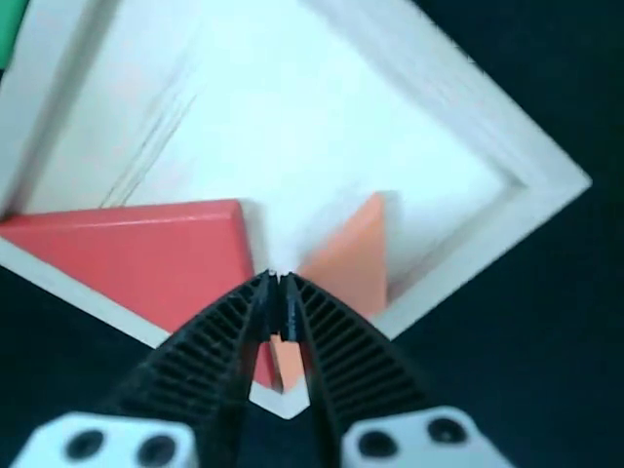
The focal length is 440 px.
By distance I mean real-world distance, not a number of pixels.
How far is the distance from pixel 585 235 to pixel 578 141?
31 mm

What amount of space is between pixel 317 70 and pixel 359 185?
0.110ft

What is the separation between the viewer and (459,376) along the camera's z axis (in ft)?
0.54

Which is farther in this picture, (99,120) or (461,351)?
(461,351)

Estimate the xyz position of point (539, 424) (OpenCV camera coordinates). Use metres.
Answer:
(0.092, 0.078, 0.175)

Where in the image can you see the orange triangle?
(341,261)

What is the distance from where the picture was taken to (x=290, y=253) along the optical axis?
13.8cm

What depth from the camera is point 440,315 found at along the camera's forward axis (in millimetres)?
149

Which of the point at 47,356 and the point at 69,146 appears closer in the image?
the point at 69,146

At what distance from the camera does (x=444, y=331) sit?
153 millimetres

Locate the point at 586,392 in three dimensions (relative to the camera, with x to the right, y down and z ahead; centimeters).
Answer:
(10.4, 6.2, 16.5)

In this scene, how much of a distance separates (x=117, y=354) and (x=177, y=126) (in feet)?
0.31

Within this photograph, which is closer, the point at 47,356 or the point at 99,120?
the point at 99,120

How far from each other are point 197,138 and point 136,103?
0.056 feet

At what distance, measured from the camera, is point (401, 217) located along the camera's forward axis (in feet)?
0.43

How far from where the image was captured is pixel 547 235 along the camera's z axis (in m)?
0.13

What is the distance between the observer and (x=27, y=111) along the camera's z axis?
11.4 cm

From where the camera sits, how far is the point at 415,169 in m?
0.12
